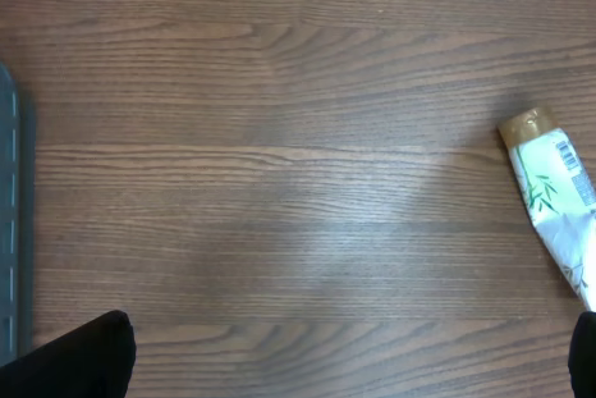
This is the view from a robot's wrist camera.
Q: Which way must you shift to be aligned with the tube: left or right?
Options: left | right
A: right
